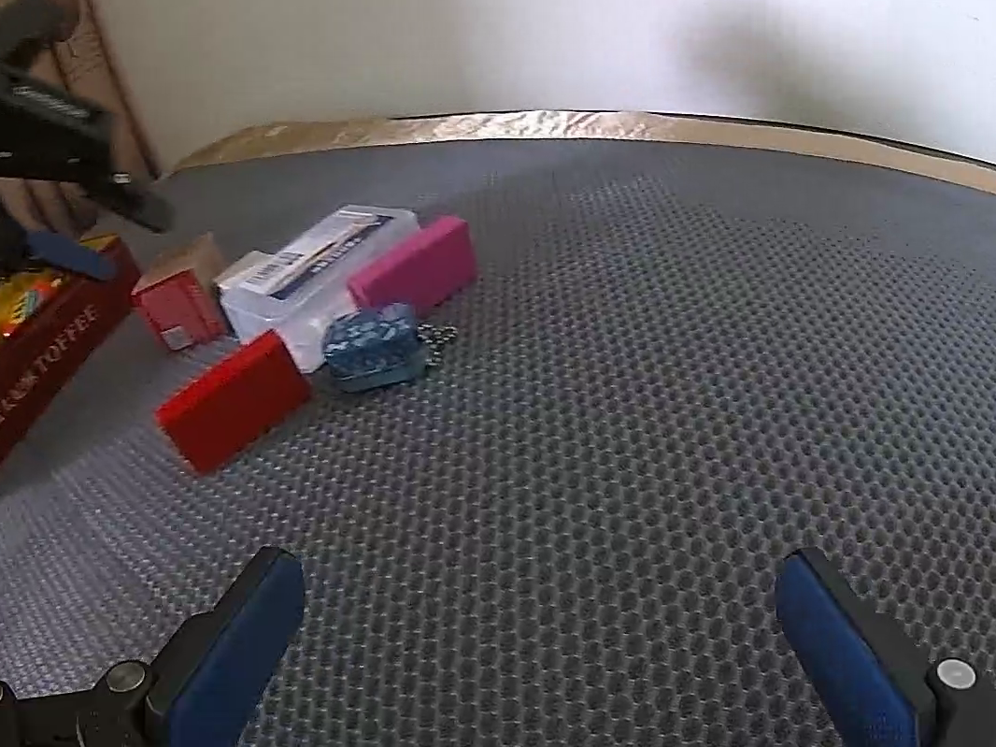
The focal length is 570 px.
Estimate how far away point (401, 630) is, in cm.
12.3
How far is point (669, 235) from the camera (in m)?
0.23
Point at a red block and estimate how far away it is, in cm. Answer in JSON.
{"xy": [233, 400], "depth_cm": 17.3}
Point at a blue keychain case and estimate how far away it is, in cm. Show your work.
Pixel: (371, 348)
Opposite edges: (325, 359), (420, 338)
Size in pixels = sqrt((420 - 325)^2 + (359 - 338)^2) = 97 px
Actual size ≈ 3.3 cm
Depth = focal length * actual size / size in pixels = 570 * 3.3 / 97 = 19.4 cm
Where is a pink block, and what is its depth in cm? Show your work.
Pixel: (413, 267)
Opposite edges: (397, 244), (440, 305)
Size in pixels = sqrt((440 - 397)^2 + (305 - 244)^2) = 75 px
Actual size ≈ 3.0 cm
Depth = focal length * actual size / size in pixels = 570 * 3.0 / 75 = 22.8 cm
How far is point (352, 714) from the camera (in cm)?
10.8
